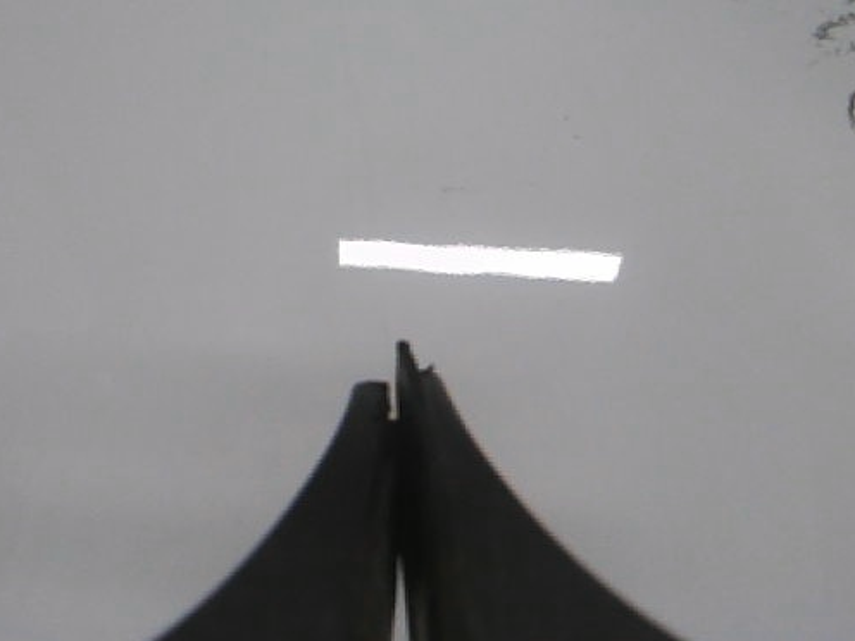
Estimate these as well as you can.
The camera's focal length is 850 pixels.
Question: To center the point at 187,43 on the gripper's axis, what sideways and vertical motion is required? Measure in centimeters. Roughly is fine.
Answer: Correction is 9 cm to the left and 1 cm up.

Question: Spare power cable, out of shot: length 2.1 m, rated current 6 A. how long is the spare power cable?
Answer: 2.1 m

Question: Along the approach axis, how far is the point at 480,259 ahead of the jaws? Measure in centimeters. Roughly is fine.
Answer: 21 cm ahead.

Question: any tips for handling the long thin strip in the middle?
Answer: First check whether it's a real object or just a reflection, and if it's real, approach slowly and grip lightly.

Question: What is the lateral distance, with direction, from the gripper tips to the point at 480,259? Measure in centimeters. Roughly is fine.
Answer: Probably 3 cm to the right.

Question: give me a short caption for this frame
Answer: Gripper tips below a bright strip

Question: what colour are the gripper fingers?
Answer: Black or very dark grey

